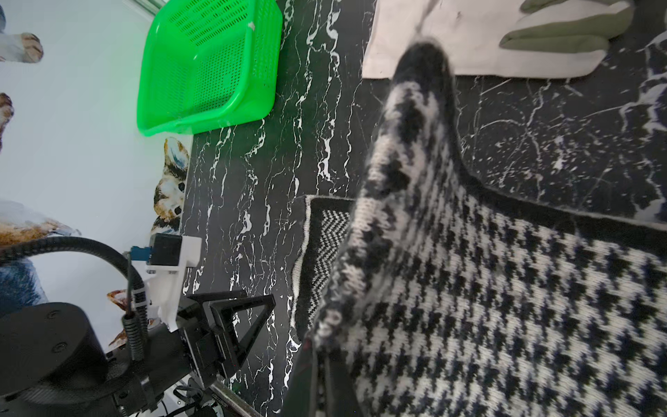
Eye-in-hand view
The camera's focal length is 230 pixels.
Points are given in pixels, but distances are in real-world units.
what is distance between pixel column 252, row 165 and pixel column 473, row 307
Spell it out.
forty centimetres
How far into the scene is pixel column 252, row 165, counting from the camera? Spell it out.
forty-five centimetres
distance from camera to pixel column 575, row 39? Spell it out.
twenty-two centimetres
